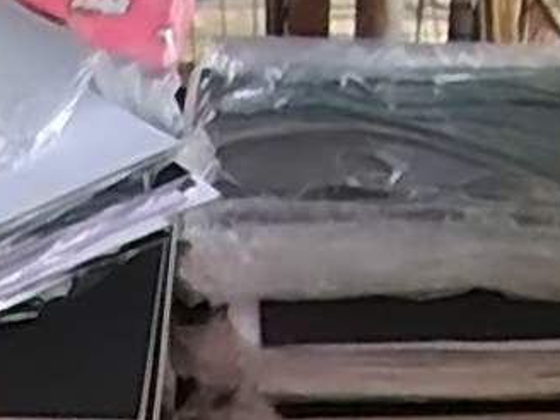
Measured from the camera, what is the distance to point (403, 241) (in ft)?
3.544

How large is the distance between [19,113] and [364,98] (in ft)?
2.370

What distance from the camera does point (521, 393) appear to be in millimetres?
1065

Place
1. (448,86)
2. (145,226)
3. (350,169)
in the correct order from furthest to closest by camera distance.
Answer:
1. (448,86)
2. (350,169)
3. (145,226)

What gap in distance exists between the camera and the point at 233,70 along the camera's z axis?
4.548ft

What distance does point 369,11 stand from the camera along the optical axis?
1487 millimetres

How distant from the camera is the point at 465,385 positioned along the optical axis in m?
1.052

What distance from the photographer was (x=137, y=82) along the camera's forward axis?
72.8 centimetres

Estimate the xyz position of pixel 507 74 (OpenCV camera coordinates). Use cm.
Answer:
(27.5, -16.4, 139.6)

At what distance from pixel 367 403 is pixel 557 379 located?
0.569 feet

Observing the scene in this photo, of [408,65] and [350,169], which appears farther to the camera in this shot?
[408,65]

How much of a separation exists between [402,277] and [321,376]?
11.9 cm

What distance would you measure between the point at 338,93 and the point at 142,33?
25.9 centimetres

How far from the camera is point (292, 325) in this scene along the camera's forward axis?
1.041 metres

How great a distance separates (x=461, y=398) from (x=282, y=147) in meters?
0.344

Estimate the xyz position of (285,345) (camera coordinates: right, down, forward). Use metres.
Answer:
(0.005, 0.119, 1.016)

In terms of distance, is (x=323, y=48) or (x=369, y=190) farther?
(x=323, y=48)

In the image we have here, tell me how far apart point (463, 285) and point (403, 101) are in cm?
34.4

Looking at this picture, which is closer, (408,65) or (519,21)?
(408,65)

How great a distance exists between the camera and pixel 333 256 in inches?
42.26

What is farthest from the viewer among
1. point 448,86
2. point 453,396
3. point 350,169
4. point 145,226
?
point 448,86

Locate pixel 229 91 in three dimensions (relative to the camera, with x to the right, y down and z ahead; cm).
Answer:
(-6.1, -14.3, 138.8)

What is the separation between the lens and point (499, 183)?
46.06 inches
